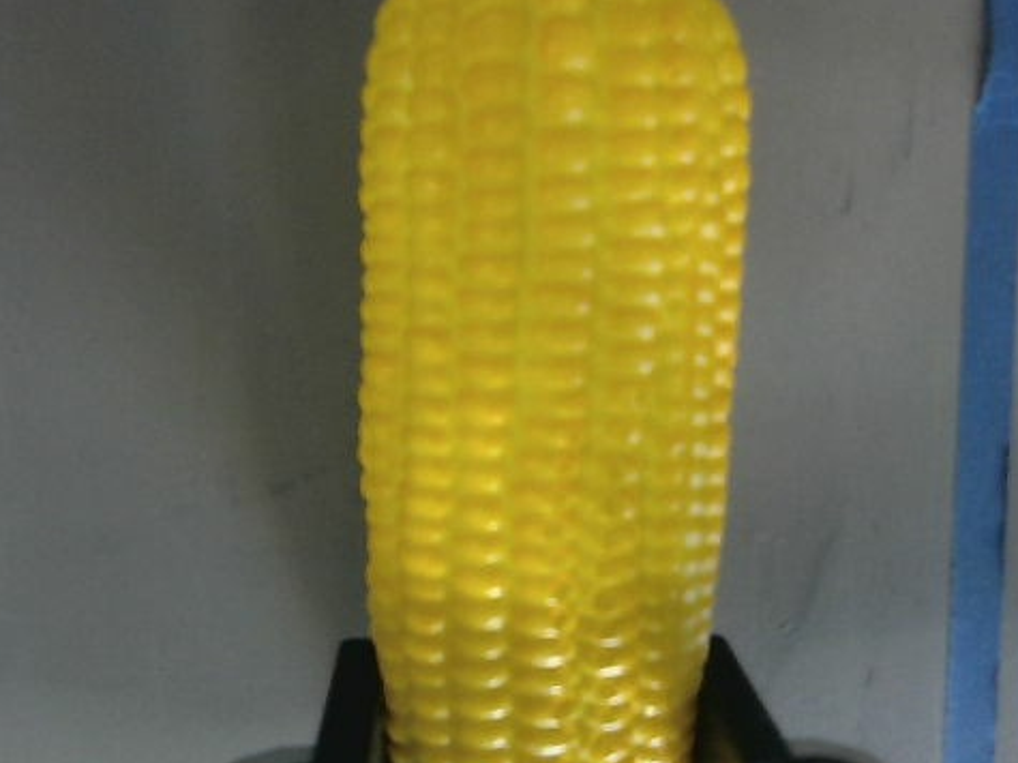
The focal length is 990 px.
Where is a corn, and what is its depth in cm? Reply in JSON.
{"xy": [558, 101], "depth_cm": 11.0}
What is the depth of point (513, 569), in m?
0.118
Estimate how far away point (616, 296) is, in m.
0.113
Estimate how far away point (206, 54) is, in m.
0.151
